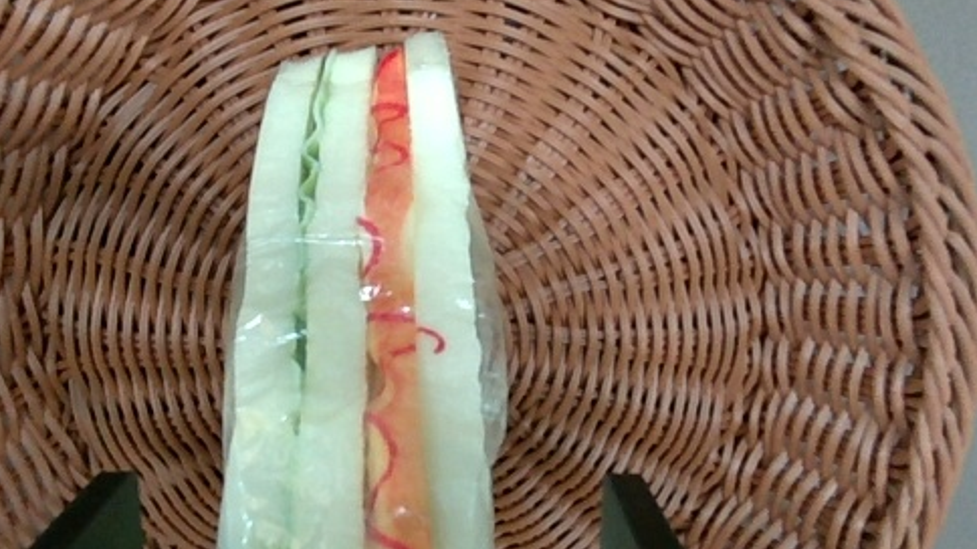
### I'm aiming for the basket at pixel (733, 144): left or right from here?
right

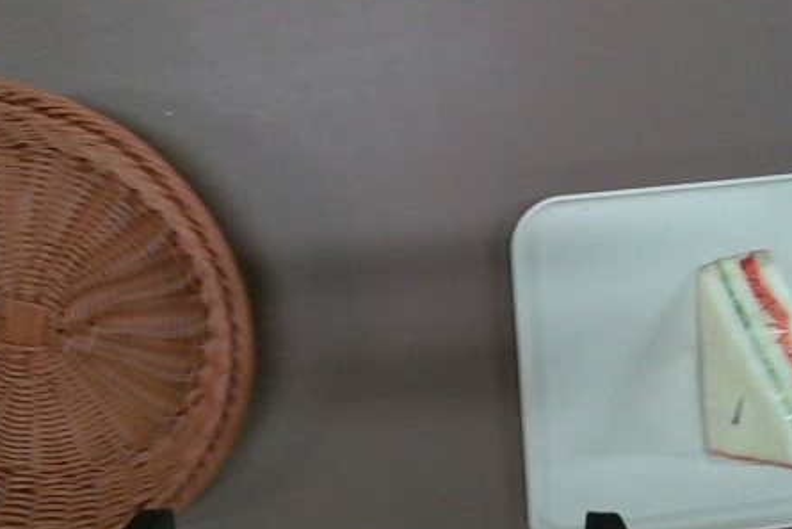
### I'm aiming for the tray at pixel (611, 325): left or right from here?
right

